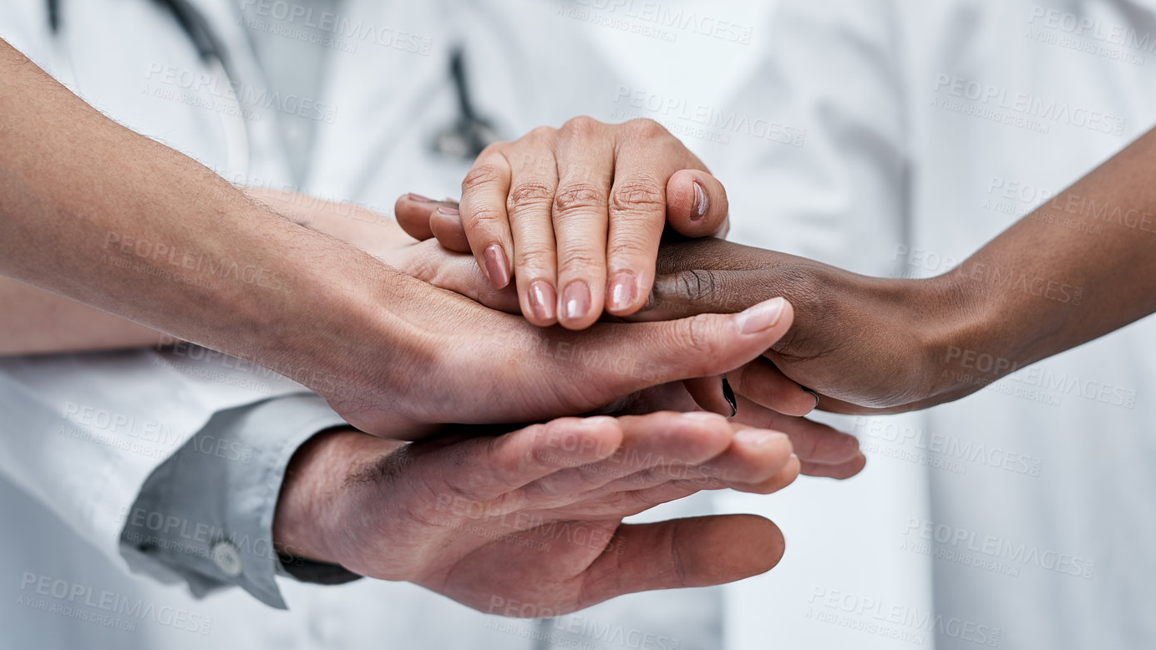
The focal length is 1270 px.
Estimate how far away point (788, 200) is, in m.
0.648
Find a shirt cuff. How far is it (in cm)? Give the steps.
Pixel: (222, 499)
Endpoints: (162, 580), (301, 395)
Span in pixels = √((301 − 162)² + (580 − 395)²) = 231 px
Physical span ≈ 8.8 cm
Distance from the camera = focal length × physical span ÷ span in pixels = 1270 × 8.8 ÷ 231 = 48.4 cm
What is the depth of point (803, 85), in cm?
67.0
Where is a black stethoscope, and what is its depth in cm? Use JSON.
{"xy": [213, 53], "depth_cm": 62.8}
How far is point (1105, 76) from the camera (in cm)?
66.1
